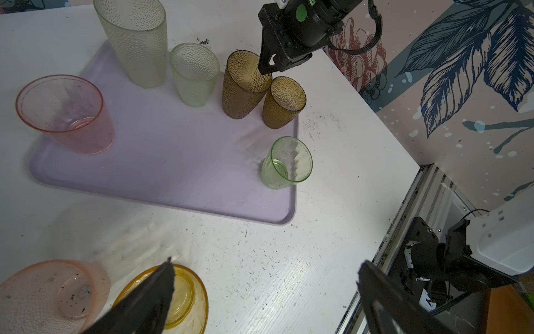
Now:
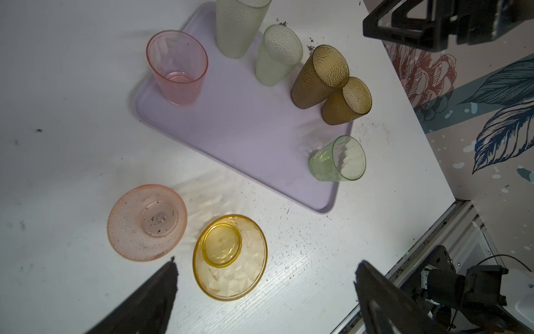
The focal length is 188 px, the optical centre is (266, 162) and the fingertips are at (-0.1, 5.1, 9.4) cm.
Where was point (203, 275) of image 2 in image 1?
out of view
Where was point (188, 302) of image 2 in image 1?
out of view
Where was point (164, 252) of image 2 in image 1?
out of view
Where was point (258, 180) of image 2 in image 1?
[203, 210]
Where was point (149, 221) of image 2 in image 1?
[68, 301]
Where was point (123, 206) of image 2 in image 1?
[7, 301]
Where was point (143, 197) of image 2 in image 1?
[47, 277]
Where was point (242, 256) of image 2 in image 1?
[195, 306]
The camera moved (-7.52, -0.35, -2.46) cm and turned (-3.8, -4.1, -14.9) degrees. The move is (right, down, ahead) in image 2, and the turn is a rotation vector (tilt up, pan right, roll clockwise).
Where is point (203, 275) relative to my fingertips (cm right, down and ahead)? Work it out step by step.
In image 1: out of view, so can't triangulate
Depth ≈ 21.2 cm
Right of the camera ≈ -7.1 cm
Down from the camera ≈ 11.9 cm
Offset = (right, down, depth) − fingertips = (-7.1, 11.9, 21.2) − (-0.1, 5.1, 9.4) = (-7.0, 6.8, 11.8) cm
Is that point where the fingertips would close? no
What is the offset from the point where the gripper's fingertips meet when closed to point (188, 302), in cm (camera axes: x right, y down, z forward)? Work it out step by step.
In image 1: out of view, so can't triangulate
Depth ≈ 26.1 cm
Right of the camera ≈ -10.8 cm
Down from the camera ≈ 18.2 cm
Offset = (right, down, depth) − fingertips = (-10.8, 18.2, 26.1) − (-0.1, 5.1, 9.4) = (-10.7, 13.1, 16.7) cm
Is that point where the fingertips would close? no
